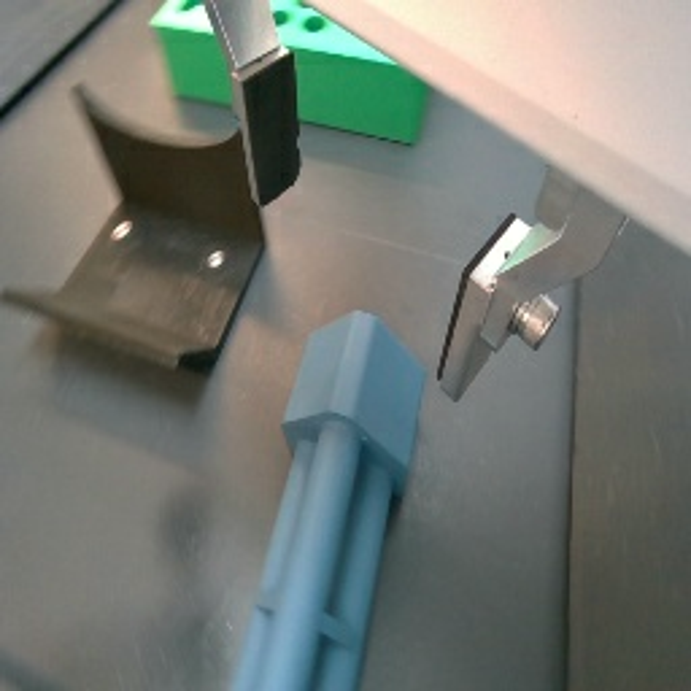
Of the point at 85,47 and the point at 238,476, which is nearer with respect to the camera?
the point at 238,476

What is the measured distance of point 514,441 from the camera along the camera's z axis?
0.230 m

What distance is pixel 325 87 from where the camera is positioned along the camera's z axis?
338 mm

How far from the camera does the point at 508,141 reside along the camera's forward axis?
34.5 cm

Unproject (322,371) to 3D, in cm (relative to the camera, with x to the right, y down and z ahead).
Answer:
(-0.7, 0.9, 19.5)

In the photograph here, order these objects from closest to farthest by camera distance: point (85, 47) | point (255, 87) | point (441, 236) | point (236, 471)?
point (255, 87), point (236, 471), point (441, 236), point (85, 47)

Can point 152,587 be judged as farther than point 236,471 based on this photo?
No

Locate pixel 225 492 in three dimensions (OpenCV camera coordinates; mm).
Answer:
(-60, 59, 224)

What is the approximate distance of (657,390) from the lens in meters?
0.198

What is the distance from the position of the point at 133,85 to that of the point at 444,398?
1.212ft

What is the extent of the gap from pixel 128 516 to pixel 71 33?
1.348 ft

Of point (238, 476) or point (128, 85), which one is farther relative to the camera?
point (128, 85)

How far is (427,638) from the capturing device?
0.624 feet

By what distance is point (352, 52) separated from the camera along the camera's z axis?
0.318 meters

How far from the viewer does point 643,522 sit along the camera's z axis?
0.178 meters

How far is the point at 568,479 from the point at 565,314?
8.5 centimetres

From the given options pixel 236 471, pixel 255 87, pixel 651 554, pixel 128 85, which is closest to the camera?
pixel 255 87

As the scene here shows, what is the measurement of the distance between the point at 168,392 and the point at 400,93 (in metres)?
0.234

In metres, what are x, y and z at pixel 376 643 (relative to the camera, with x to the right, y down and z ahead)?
(0.018, 0.102, 0.190)

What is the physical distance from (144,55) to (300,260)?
28.0 centimetres

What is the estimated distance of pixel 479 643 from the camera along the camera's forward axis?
0.618 ft

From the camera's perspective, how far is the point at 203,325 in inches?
10.41

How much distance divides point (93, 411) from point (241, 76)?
0.185 metres
